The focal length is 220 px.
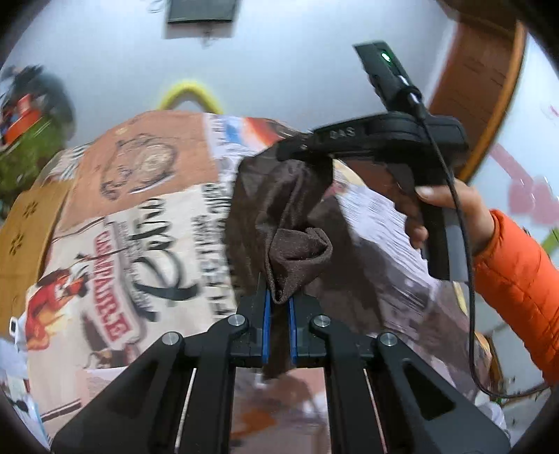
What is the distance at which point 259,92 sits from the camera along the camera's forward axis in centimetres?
122.4

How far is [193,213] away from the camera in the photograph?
331 mm

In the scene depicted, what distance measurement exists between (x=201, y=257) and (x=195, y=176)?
0.244 meters

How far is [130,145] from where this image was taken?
455 millimetres

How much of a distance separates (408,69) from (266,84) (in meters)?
1.312

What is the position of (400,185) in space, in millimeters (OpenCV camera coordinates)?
(93, -31, 145)

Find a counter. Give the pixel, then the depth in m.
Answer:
(147, 196), 0.392 m

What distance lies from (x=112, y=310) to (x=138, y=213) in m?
0.215

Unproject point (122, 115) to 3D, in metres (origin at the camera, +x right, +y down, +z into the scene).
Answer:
(-1.027, -0.718, 0.974)

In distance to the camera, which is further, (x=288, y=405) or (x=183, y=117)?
(x=183, y=117)

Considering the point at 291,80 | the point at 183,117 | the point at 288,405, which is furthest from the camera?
the point at 291,80

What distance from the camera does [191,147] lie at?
505mm

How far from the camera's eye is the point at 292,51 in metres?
1.039

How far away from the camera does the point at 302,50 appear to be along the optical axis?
3.441 ft

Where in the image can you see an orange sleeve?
(521, 279)

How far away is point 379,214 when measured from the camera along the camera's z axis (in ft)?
1.190

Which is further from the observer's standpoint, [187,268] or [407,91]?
[187,268]

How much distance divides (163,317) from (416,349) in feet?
1.089

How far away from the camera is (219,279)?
239 millimetres
